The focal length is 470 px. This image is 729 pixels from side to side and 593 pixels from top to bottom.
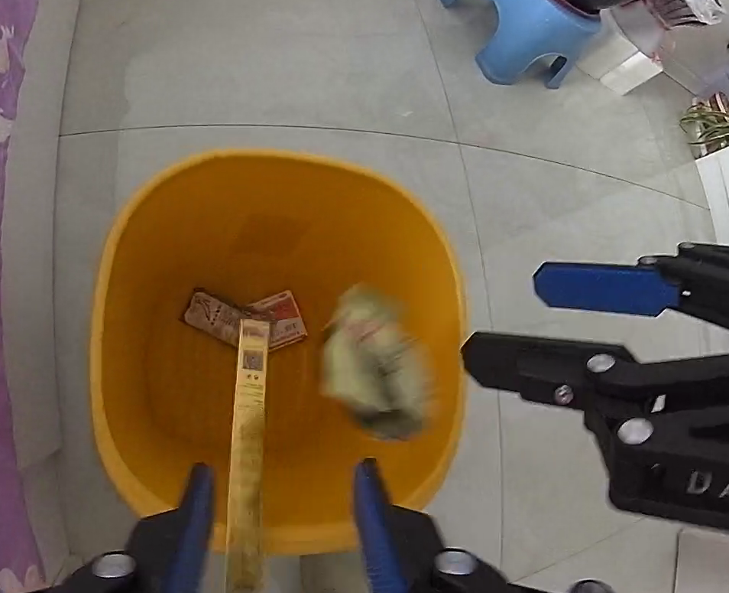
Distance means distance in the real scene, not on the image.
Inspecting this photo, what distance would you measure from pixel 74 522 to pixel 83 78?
64.6 centimetres

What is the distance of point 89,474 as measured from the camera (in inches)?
19.04

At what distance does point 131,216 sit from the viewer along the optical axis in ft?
0.71

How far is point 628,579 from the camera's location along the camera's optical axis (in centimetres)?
83.1

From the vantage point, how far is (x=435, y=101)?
0.81 m

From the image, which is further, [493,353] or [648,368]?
[493,353]

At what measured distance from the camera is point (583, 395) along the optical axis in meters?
0.11

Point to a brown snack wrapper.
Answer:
[210, 317]

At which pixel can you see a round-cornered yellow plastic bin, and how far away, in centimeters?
(280, 213), 32.7 centimeters

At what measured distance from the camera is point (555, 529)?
29.48 inches

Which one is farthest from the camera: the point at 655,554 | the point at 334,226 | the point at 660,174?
the point at 660,174

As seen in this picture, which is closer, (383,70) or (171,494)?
(171,494)

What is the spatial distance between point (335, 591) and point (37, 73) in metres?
0.76

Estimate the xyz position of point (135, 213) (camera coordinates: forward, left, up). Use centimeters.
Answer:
(22.2, 11.7, 4.6)

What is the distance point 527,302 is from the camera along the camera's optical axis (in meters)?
0.80

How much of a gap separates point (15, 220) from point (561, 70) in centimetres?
104.6

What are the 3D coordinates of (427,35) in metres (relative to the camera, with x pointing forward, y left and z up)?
(0.844, -0.146, 0.527)

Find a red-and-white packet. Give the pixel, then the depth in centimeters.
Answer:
(284, 317), 44.7 centimeters

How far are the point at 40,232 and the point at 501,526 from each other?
0.82 meters

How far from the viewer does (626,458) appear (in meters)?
0.08
